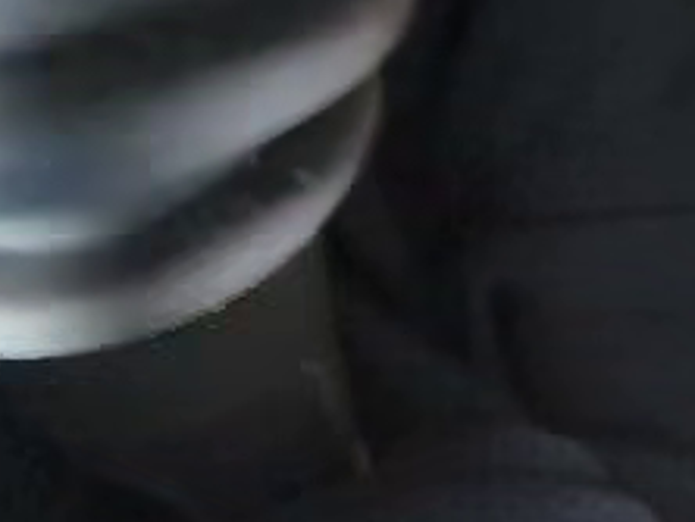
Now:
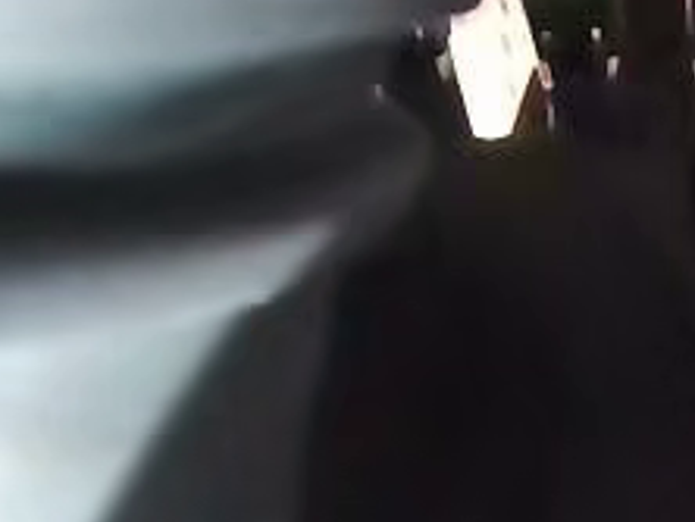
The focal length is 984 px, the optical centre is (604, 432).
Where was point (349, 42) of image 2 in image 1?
on the gripper
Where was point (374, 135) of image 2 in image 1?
on the gripper
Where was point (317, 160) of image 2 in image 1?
on the gripper
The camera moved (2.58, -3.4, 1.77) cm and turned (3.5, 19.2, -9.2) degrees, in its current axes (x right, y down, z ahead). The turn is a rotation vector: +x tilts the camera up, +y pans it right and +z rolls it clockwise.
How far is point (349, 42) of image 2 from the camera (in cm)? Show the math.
Match in image 1: it moves with the camera, so can't triangulate
Depth by eye ≈ 5.6 cm
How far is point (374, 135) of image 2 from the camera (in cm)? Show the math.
Match in image 1: it moves with the camera, so can't triangulate
Depth by eye ≈ 6.1 cm
